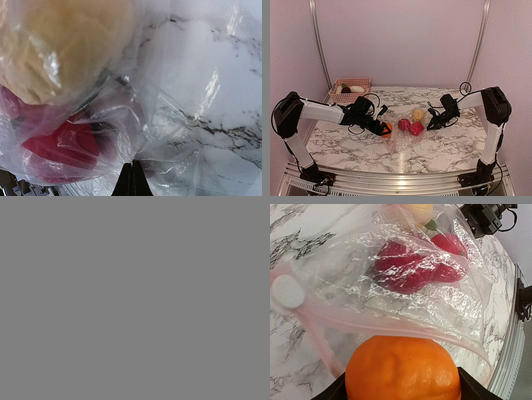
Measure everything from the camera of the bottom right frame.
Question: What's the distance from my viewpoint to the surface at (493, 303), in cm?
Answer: 27.8 cm

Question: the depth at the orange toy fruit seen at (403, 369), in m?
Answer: 0.064 m

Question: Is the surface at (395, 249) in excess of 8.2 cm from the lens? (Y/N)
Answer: Y

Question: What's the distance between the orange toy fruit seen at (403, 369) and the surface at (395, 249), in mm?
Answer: 135 mm

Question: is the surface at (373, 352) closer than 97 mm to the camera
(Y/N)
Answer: Y

